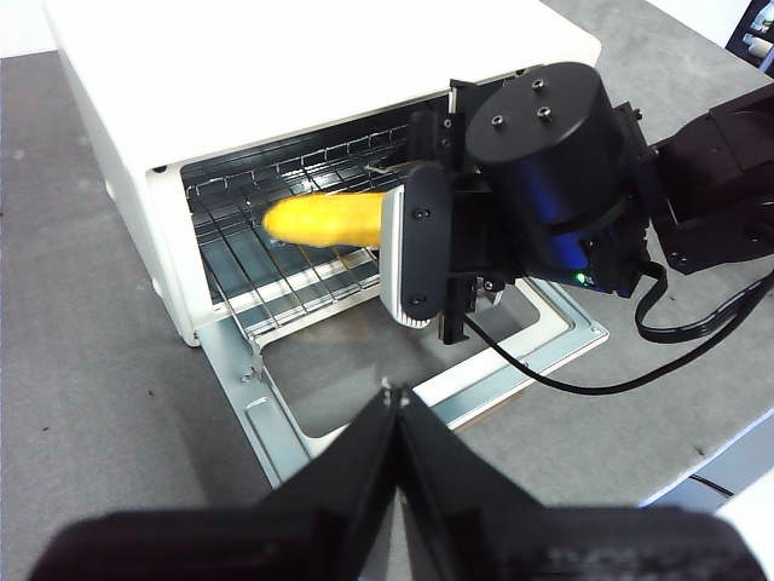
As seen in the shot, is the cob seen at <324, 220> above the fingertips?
Yes.

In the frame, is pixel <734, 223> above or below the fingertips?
Pixel <734, 223> appears above the fingertips in the frame.

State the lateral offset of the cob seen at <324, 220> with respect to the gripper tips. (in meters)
Estimate: 0.047 meters to the left.

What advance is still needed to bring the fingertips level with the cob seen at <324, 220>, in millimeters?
241 millimeters in the pointing direction.

